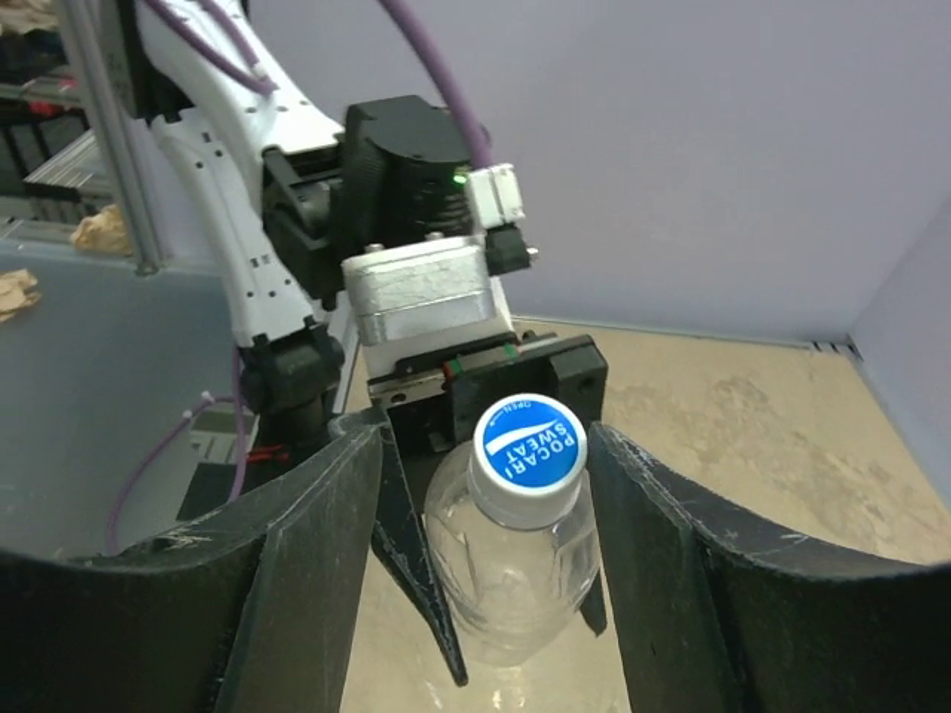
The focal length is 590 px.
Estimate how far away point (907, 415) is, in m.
0.77
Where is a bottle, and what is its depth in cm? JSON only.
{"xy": [510, 513], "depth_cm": 14.5}
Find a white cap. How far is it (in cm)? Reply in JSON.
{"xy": [529, 441], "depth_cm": 14.4}
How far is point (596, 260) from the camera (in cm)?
82.1
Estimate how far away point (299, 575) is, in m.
0.09
